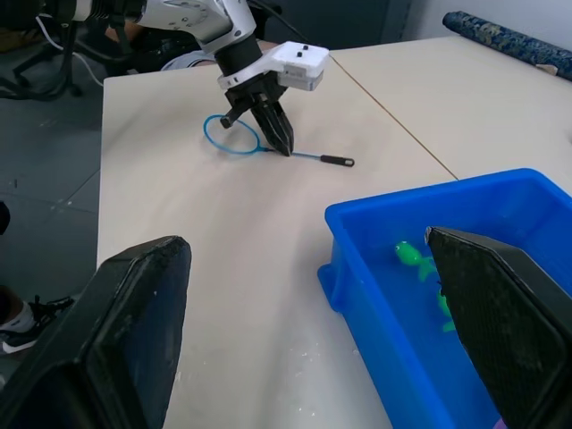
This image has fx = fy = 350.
### What is the depth value of pixel (431, 414) (centimeters)? A rough figure will do. Digits only.
17

### what is distance of pixel (315, 305) to the camera
(in centimeters) A rough figure will do. Digits only.
29

### Say how far pixel (533, 56) is from pixel (501, 212). (in centimeters) A rough figure will do. Digits only.
57

### How far are pixel (450, 242) and pixel (504, 330) from each other (centimeters)? A rough figure will do. Digits only.
3

### I'm trying to figure out if pixel (533, 56) or pixel (450, 242) is closer to the camera. Which?
pixel (450, 242)

